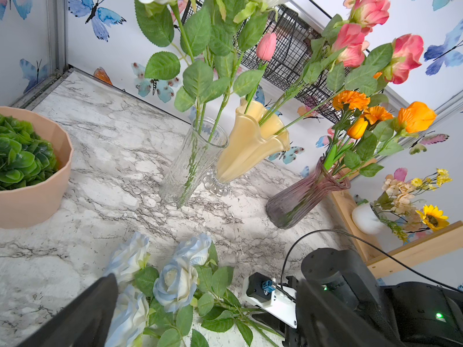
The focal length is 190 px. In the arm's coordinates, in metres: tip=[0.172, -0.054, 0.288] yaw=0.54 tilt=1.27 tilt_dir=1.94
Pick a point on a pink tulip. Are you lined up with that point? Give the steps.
Pink tulip: pixel (266, 46)
Going straight down, the gripper lands at: (121, 339)
Gap right in the picture ≈ 0.104 m
Gap up in the picture ≈ 0.393 m
Picture right, in the arm's axes = (cos(yaw), sin(yaw)) = (cos(0.54), sin(0.54)) = (0.858, 0.514)
Picture up, in the arm's axes = (-sin(yaw), cos(yaw)) = (-0.514, 0.858)
Move = gap right × picture right + gap up × picture up = 0.104 × (0.858, 0.514) + 0.393 × (-0.514, 0.858) = (-0.113, 0.391) m
Target = tip + move = (0.172, -0.054) + (-0.113, 0.391) = (0.059, 0.337) m
Distance to move = √((-0.113)² + 0.391²) = 0.407 m
Lined up (within 0.02 m)? 0.407 ≥ 0.02, so no
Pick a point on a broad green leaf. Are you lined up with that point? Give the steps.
Broad green leaf: pixel (164, 65)
Going straight down, the gripper lands at: (121, 339)
Gap right in the picture ≈ -0.054 m (as if seen from straight overhead; perspective puts the point's pixel right of the landing spot)
Gap up in the picture ≈ 0.250 m
Picture right, in the arm's axes = (cos(yaw), sin(yaw)) = (cos(0.54), sin(0.54)) = (0.858, 0.514)
Picture up, in the arm's axes = (-sin(yaw), cos(yaw)) = (-0.514, 0.858)
Move = gap right × picture right + gap up × picture up = -0.054 × (0.858, 0.514) + 0.250 × (-0.514, 0.858) = (-0.175, 0.187) m
Target = tip + move = (0.172, -0.054) + (-0.175, 0.187) = (-0.003, 0.133) m
Distance to move = √((-0.175)² + 0.187²) = 0.256 m
Lined up (within 0.02 m)? 0.256 ≥ 0.02, so no
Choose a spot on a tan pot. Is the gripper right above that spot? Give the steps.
Tan pot: pixel (21, 207)
Going straight down, the gripper lands at: (121, 339)
Gap right in the picture ≈ -0.163 m
Gap up in the picture ≈ 0.121 m
Picture right, in the arm's axes = (cos(yaw), sin(yaw)) = (cos(0.54), sin(0.54)) = (0.858, 0.514)
Picture up, in the arm's axes = (-sin(yaw), cos(yaw)) = (-0.514, 0.858)
Move = gap right × picture right + gap up × picture up = -0.163 × (0.858, 0.514) + 0.121 × (-0.514, 0.858) = (-0.202, 0.020) m
Target = tip + move = (0.172, -0.054) + (-0.202, 0.020) = (-0.030, -0.034) m
Distance to move = √((-0.202)² + 0.020²) = 0.203 m
Lined up (within 0.02 m)? 0.203 ≥ 0.02, so no
